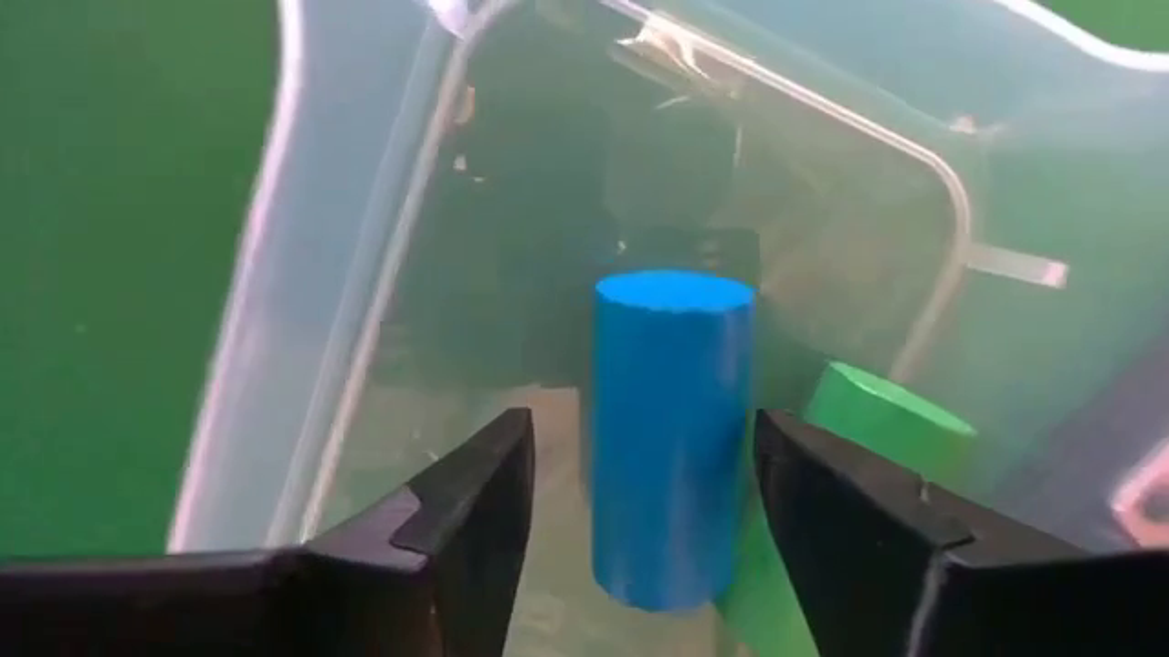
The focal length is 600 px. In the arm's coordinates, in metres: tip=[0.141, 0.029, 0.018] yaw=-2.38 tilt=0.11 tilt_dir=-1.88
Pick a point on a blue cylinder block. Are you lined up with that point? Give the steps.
Blue cylinder block: pixel (671, 429)
Spot straight below the gripper: (653, 431)
Offset right in the picture: about 0.004 m
Offset up in the picture: about 0.001 m
Picture right, in the arm's axes = (cos(yaw), sin(yaw)) = (cos(-2.38), sin(-2.38)) = (-0.724, -0.690)
Picture up, in the arm's axes = (-sin(yaw), cos(yaw)) = (0.690, -0.724)
Move = offset right * picture right + offset up * picture up = 0.004 * (-0.724, -0.690) + 0.001 * (0.690, -0.724) = (-0.002, -0.003) m
Goal = tip + move = (0.141, 0.029) + (-0.002, -0.003) = (0.139, 0.026) m
Distance to move = sqrt((-0.002)^2 + (-0.003)^2) = 0.004 m
Lined up (within 0.02 m)? 0.004 < 0.02, so yes
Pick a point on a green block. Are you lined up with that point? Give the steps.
Green block: pixel (881, 424)
Spot straight below the gripper: (653, 431)
Offset right in the picture: about 0.045 m
Offset up in the picture: about 0.000 m
Picture right, in the arm's axes = (cos(yaw), sin(yaw)) = (cos(-2.38), sin(-2.38)) = (-0.724, -0.690)
Picture up, in the arm's axes = (-sin(yaw), cos(yaw)) = (0.690, -0.724)
Move = offset right * picture right + offset up * picture up = 0.045 * (-0.724, -0.690) + 0.000 * (0.690, -0.724) = (-0.033, -0.031) m
Goal = tip + move = (0.141, 0.029) + (-0.033, -0.031) = (0.108, -0.002) m
Distance to move = sqrt((-0.033)^2 + (-0.031)^2) = 0.045 m
Lined up (within 0.02 m)? 0.045 >= 0.02, so no
